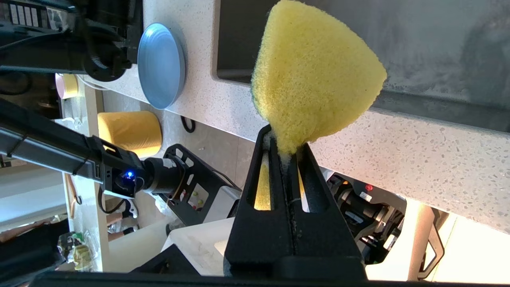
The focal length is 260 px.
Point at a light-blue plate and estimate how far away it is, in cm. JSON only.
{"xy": [161, 70], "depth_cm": 64.6}
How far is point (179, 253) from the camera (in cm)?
30.2
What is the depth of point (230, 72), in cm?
55.3
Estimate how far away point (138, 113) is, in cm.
240.7
